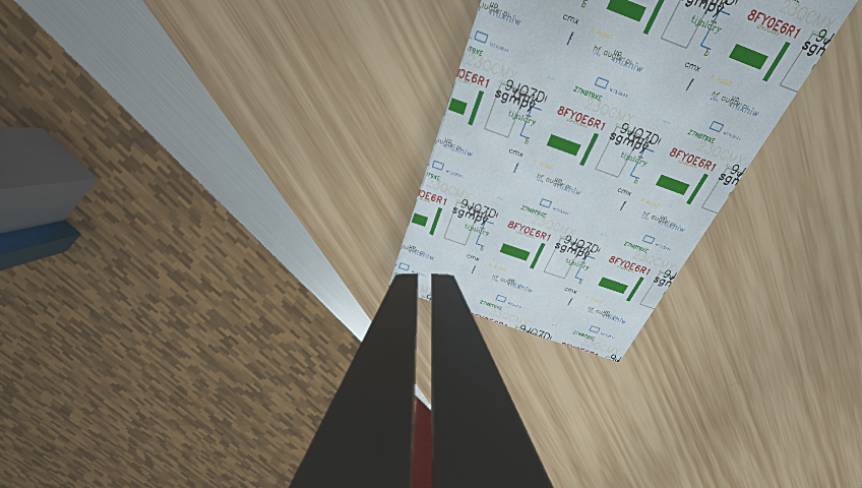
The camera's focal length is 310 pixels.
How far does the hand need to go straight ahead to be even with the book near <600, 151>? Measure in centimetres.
6 cm

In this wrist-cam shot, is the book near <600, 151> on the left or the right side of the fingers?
right

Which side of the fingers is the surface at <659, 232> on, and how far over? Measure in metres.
0.11 m right

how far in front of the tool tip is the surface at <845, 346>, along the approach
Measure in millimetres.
28 mm

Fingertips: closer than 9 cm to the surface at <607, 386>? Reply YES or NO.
NO

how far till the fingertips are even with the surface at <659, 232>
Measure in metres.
0.05 m

